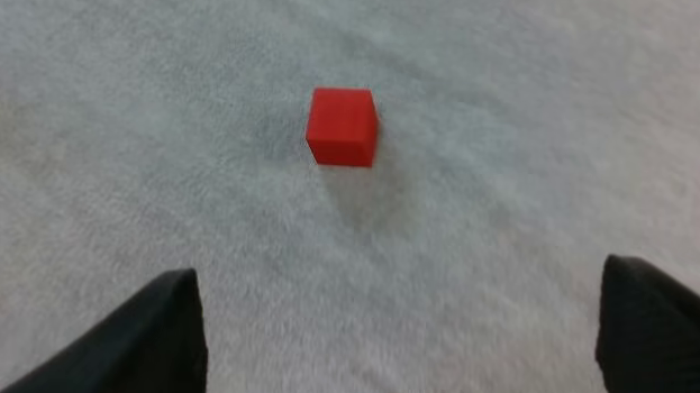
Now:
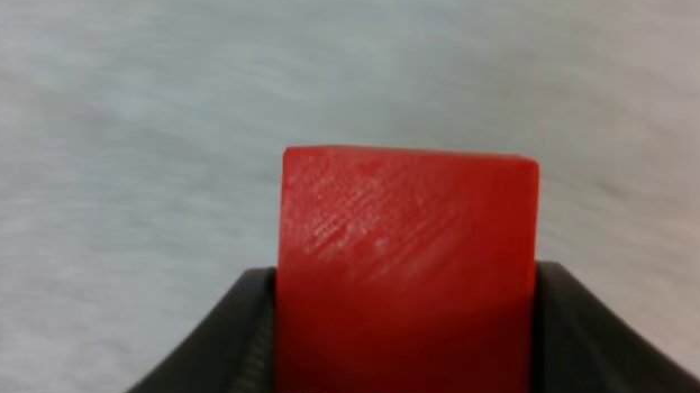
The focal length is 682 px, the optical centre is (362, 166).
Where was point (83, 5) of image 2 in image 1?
out of view
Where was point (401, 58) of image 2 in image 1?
[598, 39]
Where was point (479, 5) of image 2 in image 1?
[668, 13]
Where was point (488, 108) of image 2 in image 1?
[664, 83]
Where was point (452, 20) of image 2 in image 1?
[644, 20]
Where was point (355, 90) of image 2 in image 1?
[557, 54]
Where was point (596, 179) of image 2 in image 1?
out of view
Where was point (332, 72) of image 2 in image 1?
[540, 40]
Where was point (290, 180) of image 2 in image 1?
moved
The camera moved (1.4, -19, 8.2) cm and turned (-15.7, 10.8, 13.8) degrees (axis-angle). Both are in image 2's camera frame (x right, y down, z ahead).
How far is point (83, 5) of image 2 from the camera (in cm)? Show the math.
Match in image 1: out of view, so can't triangulate
Estimated depth ≈ 39.8 cm
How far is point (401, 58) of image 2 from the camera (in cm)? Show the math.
Match in image 1: (598, 39)
Lens distortion: small
Without the rotation = (598, 39) rotated by (15.7, -10.8, -13.8) degrees = (417, -201)
Parallax in y = -201 − 58 = -259 px
Pixels from centre = -201 − 166 = -367 px
Depth = (focal length × move down − pixels from centre × move ahead) ÷ parallax = (682 × (-19) − (-367) × 8.2) ÷ (-259) = (-12958 − (-3009.4)) ÷ (-259) = -9948.6 ÷ (-259) = 38.4 cm
